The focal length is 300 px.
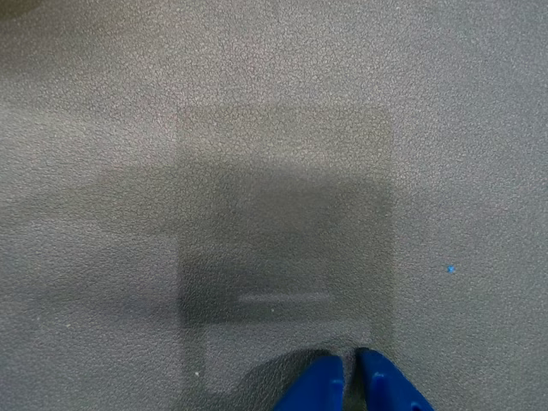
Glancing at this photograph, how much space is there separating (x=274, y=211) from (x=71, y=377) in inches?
3.46

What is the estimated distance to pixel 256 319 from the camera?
10.2 cm

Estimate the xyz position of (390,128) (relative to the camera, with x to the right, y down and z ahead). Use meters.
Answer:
(0.041, -0.028, 0.104)

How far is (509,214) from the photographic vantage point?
0.11m

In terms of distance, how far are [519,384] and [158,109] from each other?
0.532 ft

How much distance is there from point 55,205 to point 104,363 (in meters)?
0.06

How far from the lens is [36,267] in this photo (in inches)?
3.86

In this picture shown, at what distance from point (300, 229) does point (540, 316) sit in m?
0.09

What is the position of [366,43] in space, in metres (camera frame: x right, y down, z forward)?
(0.033, -0.058, 0.103)

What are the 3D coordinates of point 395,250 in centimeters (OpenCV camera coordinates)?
(4.3, 1.4, 10.4)

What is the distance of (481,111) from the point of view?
0.345 ft

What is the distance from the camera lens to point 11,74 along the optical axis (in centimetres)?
9.8

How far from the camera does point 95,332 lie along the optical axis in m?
0.10

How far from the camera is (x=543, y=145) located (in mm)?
106

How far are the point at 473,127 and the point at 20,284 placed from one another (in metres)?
0.16

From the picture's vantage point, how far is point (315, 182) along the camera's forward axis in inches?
4.03

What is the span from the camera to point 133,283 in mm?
100
